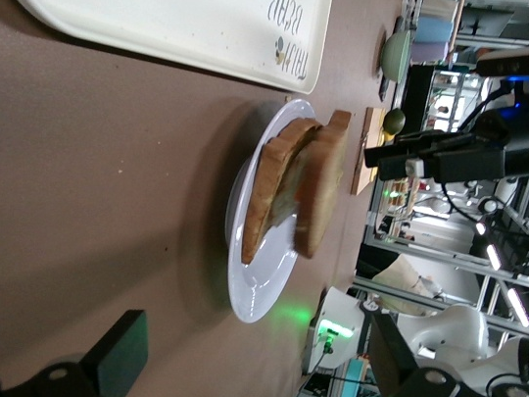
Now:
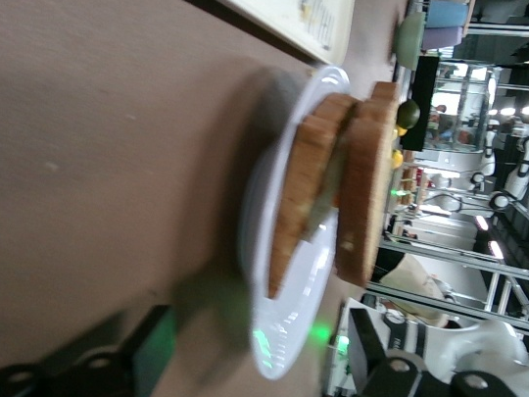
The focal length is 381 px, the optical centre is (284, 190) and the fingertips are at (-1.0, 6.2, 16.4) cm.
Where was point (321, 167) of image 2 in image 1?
[279, 174]
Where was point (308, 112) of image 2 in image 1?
[274, 134]
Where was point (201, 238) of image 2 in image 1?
[197, 218]
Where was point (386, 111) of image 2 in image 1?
[335, 137]
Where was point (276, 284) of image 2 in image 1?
[250, 254]
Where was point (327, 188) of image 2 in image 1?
[287, 188]
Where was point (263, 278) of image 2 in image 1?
[238, 247]
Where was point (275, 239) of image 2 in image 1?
[247, 221]
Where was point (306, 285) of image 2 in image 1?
[278, 262]
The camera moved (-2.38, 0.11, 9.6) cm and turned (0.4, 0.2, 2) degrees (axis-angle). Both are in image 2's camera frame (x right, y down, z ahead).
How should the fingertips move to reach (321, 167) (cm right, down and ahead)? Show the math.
In image 1: (279, 174)
Lens distortion: small
Corrected for the turn = (279, 174) rotated by (-0.4, -0.2, -2) degrees = (277, 177)
Parallax in x = 277 - 321 = -44 px
Pixels from centre = 277 - 284 = -7 px
Depth = (focal length × move right - pixels from centre × move ahead) / parallax = (381 × (-2.38) - (-7) × 9.6) / (-44) = (-906.78 - (-67.2)) / (-44) = -839.58 / (-44) = 19.1 cm
Right of the camera = (x - centre x) × depth / focal length = (321 - 284) × 19.1 / 381 = 1.9 cm
Down from the camera = (y - centre y) × depth / focal length = (167 - 190) × 19.1 / 381 = -1.2 cm
From the fingertips = (right, down, depth) - fingertips = (1.9, -1.2, 19.1) - (-1.0, 6.2, 16.4) = (2.9, -7.4, 2.7) cm
Between the fingers? no
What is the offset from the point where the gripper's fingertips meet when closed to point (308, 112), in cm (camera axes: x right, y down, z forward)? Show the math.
In image 1: (274, 134)
Lens distortion: small
Corrected for the turn = (274, 134) rotated by (-0.4, -0.2, -2) degrees = (271, 137)
Parallax in x = 271 - 308 = -37 px
Pixels from centre = 271 - 284 = -13 px
Depth = (focal length × move right - pixels from centre × move ahead) / parallax = (381 × (-2.38) - (-13) × 9.6) / (-37) = (-906.78 - (-124.8)) / (-37) = -781.98 / (-37) = 21.1 cm
Right of the camera = (x - centre x) × depth / focal length = (308 - 284) × 21.1 / 381 = 1.3 cm
Down from the camera = (y - centre y) × depth / focal length = (112 - 190) × 21.1 / 381 = -4.3 cm
From the fingertips = (right, down, depth) - fingertips = (1.3, -4.3, 21.1) - (-1.0, 6.2, 16.4) = (2.3, -10.5, 4.7) cm
Between the fingers? no
